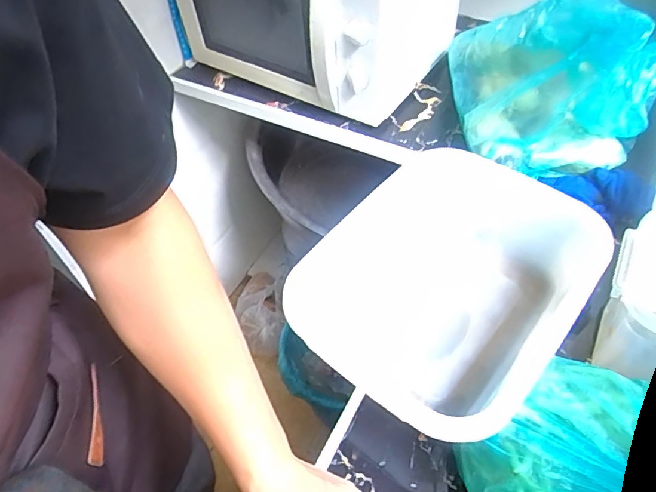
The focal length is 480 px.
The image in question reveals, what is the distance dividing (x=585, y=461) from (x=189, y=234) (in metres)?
0.326

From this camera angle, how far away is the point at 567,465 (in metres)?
0.345

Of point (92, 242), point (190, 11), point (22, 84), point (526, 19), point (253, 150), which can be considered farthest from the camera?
point (253, 150)

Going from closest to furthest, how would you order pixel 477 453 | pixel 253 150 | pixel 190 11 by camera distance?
1. pixel 477 453
2. pixel 190 11
3. pixel 253 150

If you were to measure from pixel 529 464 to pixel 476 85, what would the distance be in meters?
0.503

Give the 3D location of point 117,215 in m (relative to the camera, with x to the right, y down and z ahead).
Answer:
(-0.123, -0.018, 0.280)

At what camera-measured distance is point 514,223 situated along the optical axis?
0.548 m

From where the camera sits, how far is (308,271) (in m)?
0.489

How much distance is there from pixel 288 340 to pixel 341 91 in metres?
0.635

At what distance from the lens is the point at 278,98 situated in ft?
2.751

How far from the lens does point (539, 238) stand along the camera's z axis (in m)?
0.533

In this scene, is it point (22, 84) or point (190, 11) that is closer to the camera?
point (22, 84)

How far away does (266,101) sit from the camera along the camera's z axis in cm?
83.3

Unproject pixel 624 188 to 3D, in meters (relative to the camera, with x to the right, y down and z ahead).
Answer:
(0.342, -0.066, 0.552)

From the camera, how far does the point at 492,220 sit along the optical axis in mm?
565

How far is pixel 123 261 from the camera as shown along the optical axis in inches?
12.89

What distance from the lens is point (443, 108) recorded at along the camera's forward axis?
2.459 ft

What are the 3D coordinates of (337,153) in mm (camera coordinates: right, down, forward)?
(22, -211, 1093)

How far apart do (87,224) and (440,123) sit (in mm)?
584

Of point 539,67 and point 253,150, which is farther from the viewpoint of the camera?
point 253,150

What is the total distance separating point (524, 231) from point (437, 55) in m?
0.375

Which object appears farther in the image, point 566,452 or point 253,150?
point 253,150

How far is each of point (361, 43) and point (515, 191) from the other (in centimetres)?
28.8
